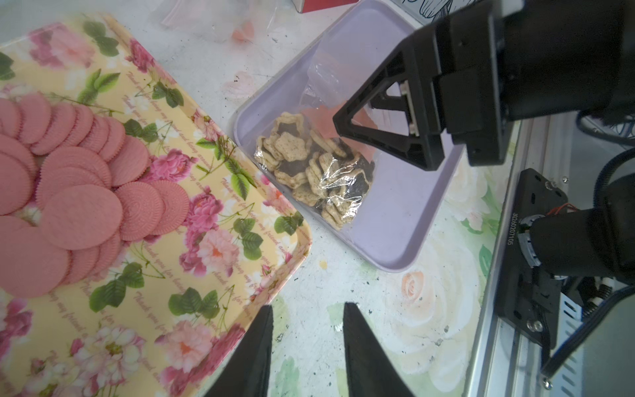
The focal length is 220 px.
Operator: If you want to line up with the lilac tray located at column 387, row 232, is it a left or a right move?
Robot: right
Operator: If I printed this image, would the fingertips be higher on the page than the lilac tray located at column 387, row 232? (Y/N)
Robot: N
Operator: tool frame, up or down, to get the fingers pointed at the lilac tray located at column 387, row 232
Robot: down
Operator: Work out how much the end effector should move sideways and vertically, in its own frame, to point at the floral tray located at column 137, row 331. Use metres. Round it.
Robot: left by 0.13 m, then down by 0.07 m
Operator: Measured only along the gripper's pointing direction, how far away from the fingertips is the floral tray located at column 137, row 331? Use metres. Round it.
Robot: approximately 0.04 m
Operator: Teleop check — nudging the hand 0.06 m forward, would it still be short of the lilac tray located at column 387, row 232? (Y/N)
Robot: Y
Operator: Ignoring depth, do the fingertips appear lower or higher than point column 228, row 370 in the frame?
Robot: higher
